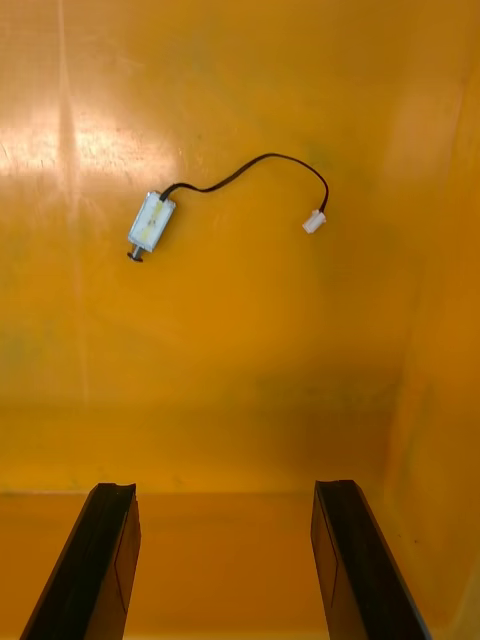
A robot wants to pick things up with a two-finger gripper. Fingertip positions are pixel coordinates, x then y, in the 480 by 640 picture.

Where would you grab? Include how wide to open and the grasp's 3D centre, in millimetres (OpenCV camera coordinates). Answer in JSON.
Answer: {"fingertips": [[113, 200], [190, 244]], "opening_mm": 34, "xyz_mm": [-31, -35, 156]}

